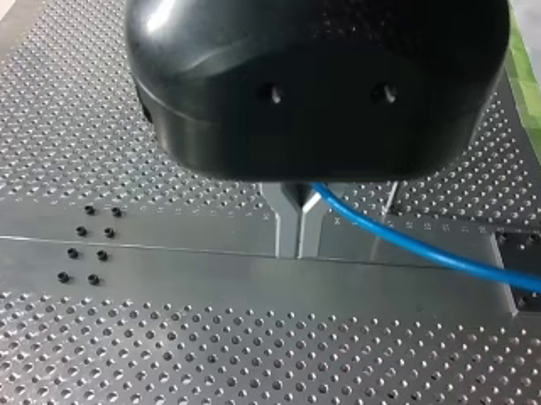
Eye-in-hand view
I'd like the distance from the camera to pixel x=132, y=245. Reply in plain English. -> The camera is separated from pixel x=132, y=245 by 54.2 cm.
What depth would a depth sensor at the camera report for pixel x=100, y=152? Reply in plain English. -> From the lens, pixel x=100, y=152 is about 63.6 cm away.
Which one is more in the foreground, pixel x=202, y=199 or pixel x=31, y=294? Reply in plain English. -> Depth-wise, of pixel x=202, y=199 and pixel x=31, y=294, the nearer is pixel x=31, y=294.
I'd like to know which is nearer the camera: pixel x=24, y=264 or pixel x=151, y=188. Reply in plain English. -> Between pixel x=24, y=264 and pixel x=151, y=188, the lens is nearest to pixel x=24, y=264.
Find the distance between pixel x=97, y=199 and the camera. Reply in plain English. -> Along the camera's viewing axis, pixel x=97, y=199 is 58.3 cm out.
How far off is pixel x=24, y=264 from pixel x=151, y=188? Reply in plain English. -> Pixel x=24, y=264 lies at a distance from pixel x=151, y=188 of about 15.8 cm.
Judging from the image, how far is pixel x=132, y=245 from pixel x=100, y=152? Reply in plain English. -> The Euclidean distance from pixel x=132, y=245 to pixel x=100, y=152 measures 15.7 cm.
